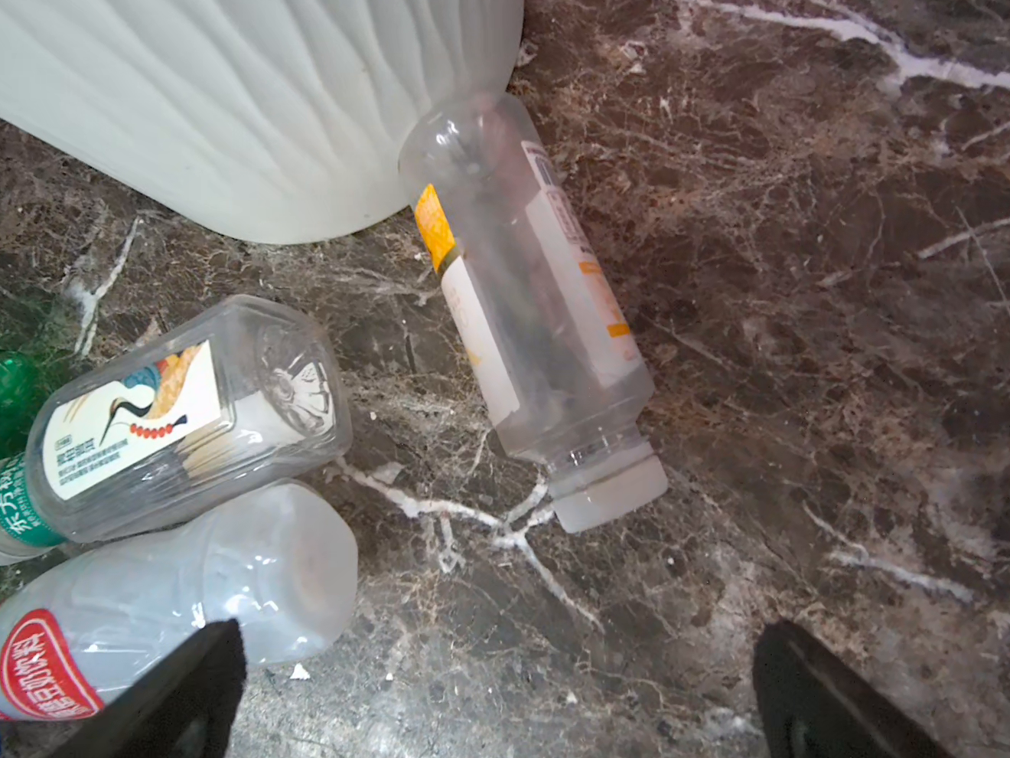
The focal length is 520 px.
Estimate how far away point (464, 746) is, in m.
0.199
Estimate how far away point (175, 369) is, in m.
0.171
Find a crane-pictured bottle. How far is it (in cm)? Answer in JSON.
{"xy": [555, 357], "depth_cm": 16.5}
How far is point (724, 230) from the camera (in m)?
0.221
